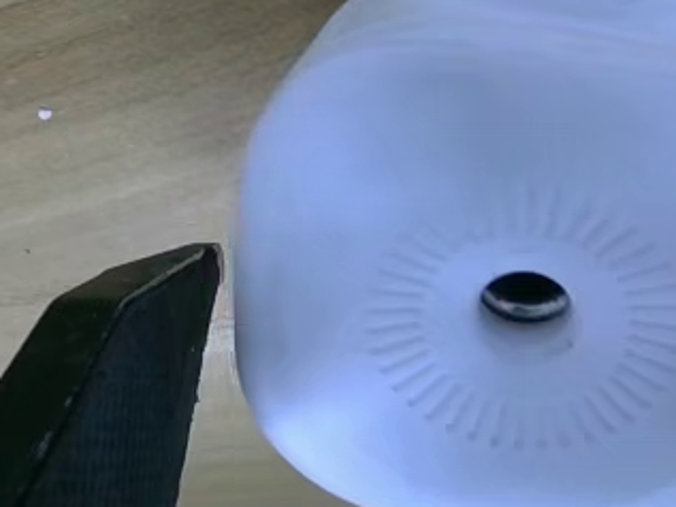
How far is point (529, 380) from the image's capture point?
0.08 metres

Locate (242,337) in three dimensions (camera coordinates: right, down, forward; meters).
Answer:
(-0.009, 0.008, 0.086)

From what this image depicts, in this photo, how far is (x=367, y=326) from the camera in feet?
0.27

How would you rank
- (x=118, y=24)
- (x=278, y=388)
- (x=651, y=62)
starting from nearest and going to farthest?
(x=651, y=62)
(x=278, y=388)
(x=118, y=24)

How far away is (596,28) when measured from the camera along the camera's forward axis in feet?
0.22

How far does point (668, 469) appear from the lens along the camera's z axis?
0.274 feet

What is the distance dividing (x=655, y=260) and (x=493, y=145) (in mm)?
19

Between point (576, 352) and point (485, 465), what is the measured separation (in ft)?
0.05

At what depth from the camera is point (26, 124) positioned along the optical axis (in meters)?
0.13

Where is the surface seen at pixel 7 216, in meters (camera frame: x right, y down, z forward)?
(-0.051, -0.006, 0.137)

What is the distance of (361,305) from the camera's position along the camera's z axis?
0.08m

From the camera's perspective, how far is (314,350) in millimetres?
84

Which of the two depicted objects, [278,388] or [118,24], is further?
[118,24]

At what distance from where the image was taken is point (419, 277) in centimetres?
7.9

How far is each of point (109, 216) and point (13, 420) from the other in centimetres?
6.7

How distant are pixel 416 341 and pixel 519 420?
14mm

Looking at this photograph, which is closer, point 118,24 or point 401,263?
point 401,263

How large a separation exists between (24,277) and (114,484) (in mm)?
74

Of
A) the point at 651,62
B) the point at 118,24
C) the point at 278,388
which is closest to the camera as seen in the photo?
the point at 651,62

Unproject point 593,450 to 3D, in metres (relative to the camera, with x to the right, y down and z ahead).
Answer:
(0.026, 0.020, 0.085)

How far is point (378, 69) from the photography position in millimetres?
71

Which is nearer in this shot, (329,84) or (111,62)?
(329,84)
